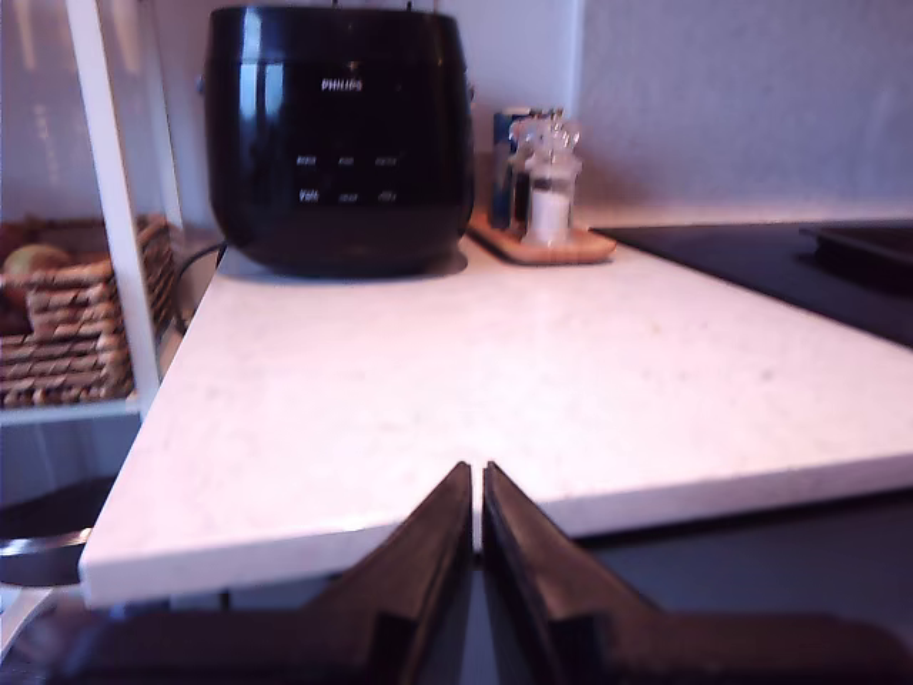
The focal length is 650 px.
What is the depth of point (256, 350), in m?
0.401
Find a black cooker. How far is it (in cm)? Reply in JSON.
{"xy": [338, 136], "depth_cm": 50.3}
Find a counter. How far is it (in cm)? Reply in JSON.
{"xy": [471, 387], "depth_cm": 34.7}
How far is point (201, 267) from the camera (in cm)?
76.4
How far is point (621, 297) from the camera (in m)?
0.525
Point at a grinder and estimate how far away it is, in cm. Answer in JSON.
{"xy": [549, 177], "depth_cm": 64.6}
